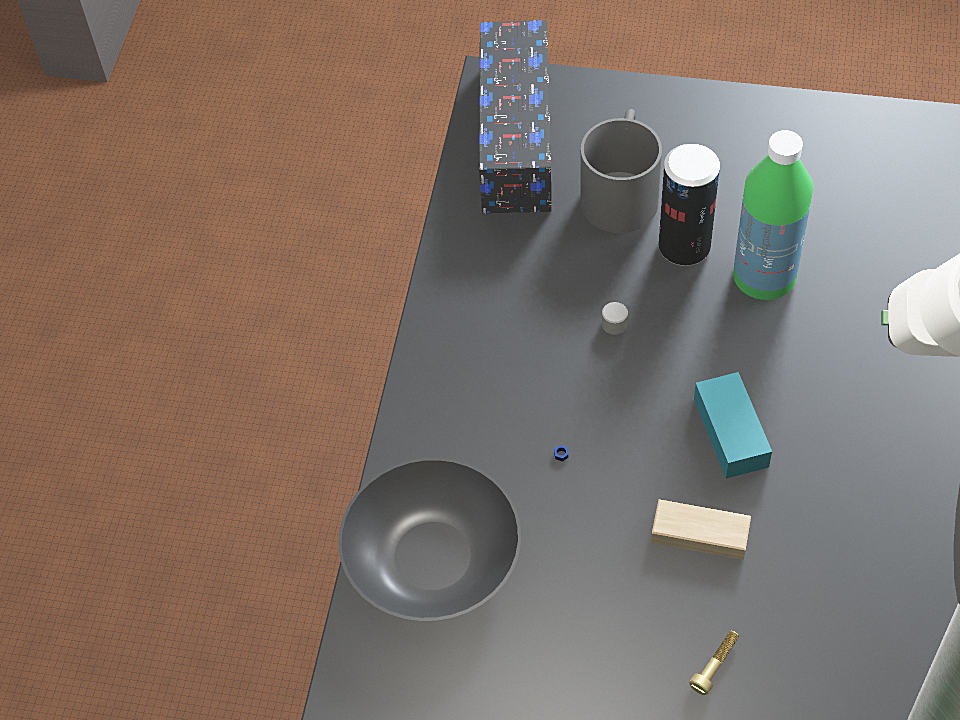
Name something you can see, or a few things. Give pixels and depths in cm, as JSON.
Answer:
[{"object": "cylinder", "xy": [614, 318], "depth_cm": 164.3}, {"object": "bowl", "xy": [429, 539], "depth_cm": 153.8}]

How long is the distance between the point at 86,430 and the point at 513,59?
118.9 centimetres

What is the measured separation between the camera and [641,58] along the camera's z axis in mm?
3051

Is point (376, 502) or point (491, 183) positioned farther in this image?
point (491, 183)

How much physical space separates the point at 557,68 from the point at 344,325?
0.981 metres

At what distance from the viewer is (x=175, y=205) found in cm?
290.9

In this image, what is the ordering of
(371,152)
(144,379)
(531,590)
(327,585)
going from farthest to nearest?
(371,152) → (144,379) → (327,585) → (531,590)

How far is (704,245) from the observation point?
167.9 cm

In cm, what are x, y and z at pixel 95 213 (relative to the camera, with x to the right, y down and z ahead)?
(-66.7, -25.4, 290.8)

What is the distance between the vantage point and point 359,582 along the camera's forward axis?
148.7cm

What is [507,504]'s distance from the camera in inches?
59.71

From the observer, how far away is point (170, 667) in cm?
243.1

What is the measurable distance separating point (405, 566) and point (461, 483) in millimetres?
92

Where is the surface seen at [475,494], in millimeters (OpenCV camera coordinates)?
(-4, 124, 1542)

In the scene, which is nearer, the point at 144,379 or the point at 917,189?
the point at 917,189

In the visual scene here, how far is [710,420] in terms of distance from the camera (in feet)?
5.142

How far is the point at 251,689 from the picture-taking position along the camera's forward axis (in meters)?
2.406

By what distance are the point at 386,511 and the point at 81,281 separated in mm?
1436
